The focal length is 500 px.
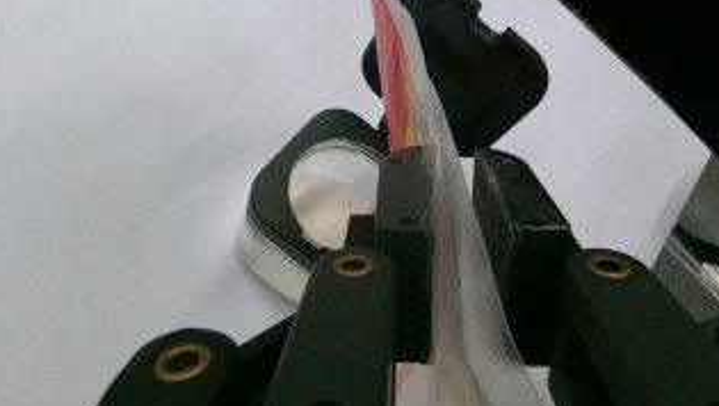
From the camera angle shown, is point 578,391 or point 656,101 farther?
point 656,101

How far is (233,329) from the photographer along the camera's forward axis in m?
0.274

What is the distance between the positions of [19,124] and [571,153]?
1.213 ft

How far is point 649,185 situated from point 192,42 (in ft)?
1.223

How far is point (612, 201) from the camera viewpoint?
0.384m

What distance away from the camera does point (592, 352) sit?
0.065m

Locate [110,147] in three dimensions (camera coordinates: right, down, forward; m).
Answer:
(-0.138, -0.032, 0.287)

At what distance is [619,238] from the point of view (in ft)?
1.225

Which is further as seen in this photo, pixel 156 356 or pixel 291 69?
pixel 291 69

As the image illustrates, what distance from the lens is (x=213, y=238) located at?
287mm

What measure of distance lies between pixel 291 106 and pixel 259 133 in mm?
30

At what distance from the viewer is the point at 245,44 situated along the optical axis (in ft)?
1.100

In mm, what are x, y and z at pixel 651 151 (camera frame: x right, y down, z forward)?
(258, -45, 415)

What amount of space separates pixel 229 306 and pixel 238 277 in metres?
0.017

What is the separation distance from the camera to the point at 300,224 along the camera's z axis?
0.217 meters

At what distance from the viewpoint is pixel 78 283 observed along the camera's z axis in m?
0.260

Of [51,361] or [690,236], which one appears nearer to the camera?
[51,361]

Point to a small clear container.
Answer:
(309, 197)
